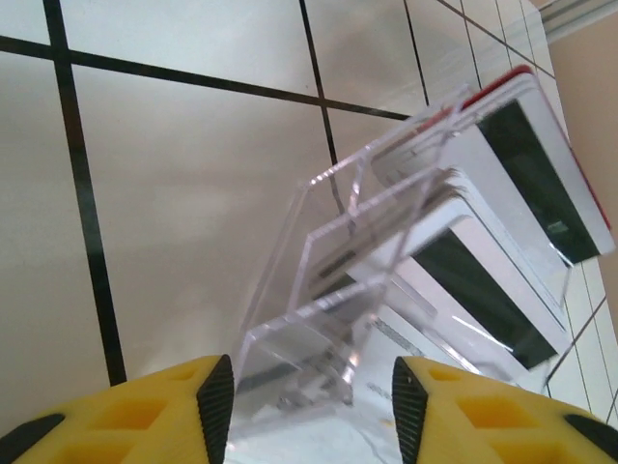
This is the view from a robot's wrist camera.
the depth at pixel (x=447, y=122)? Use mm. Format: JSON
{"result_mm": 119}
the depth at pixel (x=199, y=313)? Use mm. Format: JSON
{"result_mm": 113}
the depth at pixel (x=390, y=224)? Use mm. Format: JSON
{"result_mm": 106}
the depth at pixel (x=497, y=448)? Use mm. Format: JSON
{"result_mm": 55}
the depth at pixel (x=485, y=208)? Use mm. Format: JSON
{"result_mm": 103}
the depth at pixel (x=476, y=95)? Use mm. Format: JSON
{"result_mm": 116}
